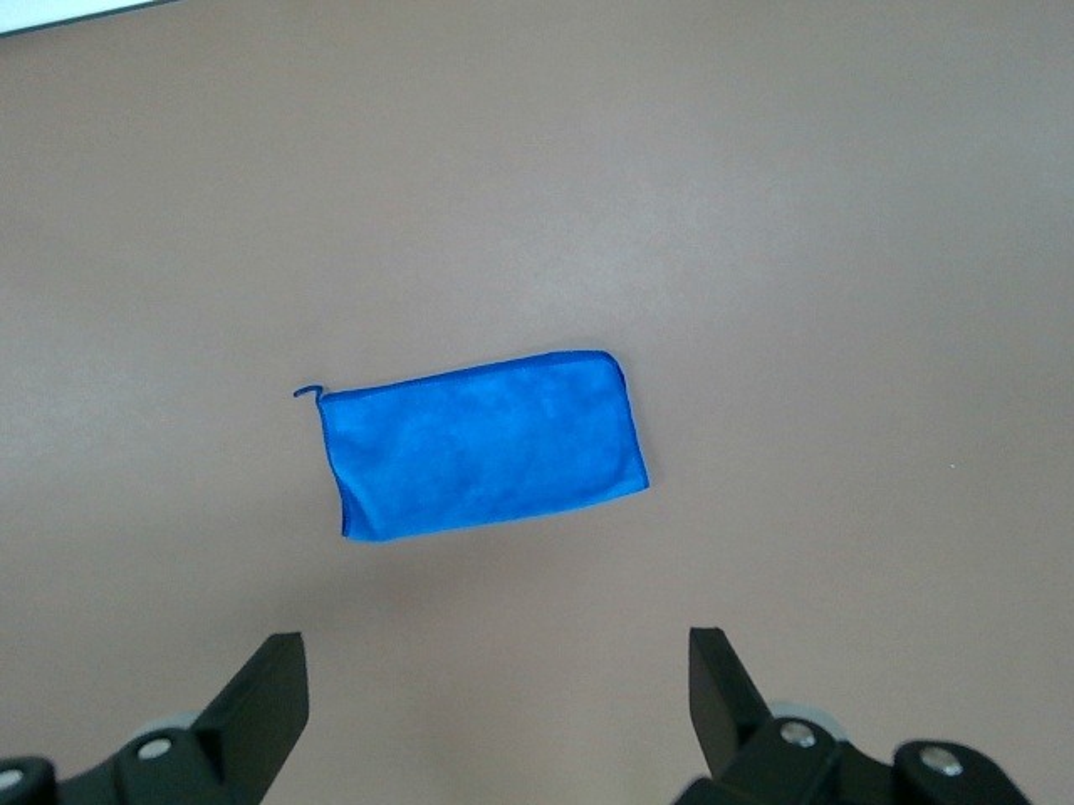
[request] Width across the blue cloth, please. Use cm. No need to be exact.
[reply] 15 cm
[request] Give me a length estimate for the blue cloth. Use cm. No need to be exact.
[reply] 29 cm
